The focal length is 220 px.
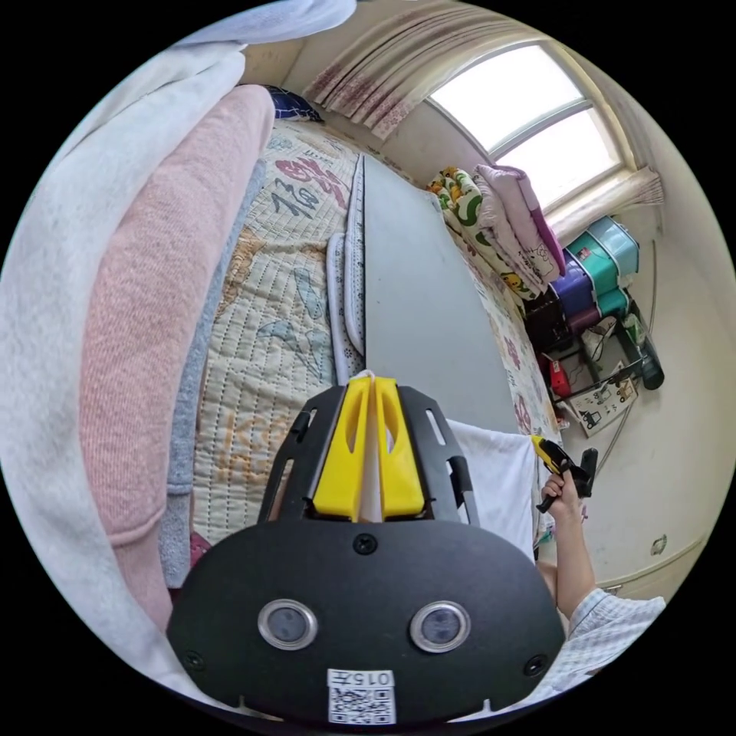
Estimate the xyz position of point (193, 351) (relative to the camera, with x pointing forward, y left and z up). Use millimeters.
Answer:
(99, 101, 13)

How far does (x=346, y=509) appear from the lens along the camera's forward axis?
6.0 centimetres

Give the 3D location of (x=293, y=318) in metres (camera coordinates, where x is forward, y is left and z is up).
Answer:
(0.222, 0.084, 0.062)

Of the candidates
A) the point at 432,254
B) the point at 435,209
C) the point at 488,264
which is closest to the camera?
the point at 432,254

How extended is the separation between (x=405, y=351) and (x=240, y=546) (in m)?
0.26

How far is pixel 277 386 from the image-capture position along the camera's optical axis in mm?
183

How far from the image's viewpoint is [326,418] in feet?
0.30

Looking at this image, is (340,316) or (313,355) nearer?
(313,355)

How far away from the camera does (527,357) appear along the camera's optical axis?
913mm

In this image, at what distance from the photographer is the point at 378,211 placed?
0.42 metres

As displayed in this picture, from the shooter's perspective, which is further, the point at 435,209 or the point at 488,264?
the point at 488,264

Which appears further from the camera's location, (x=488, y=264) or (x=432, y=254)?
(x=488, y=264)

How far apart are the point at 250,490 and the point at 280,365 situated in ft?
0.38

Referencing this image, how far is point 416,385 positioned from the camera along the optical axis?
268 millimetres

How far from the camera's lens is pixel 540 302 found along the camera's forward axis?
4.564ft

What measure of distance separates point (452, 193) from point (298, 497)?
1.45 m

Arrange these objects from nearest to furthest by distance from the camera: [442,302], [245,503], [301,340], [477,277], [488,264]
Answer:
1. [245,503]
2. [301,340]
3. [442,302]
4. [477,277]
5. [488,264]

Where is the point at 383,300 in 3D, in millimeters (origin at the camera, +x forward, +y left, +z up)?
(289, -20, 103)

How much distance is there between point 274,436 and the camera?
167 mm

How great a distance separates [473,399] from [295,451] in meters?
0.35

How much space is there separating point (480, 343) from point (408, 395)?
0.45 metres

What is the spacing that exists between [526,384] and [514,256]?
80.3 cm

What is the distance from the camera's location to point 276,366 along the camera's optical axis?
0.625 feet
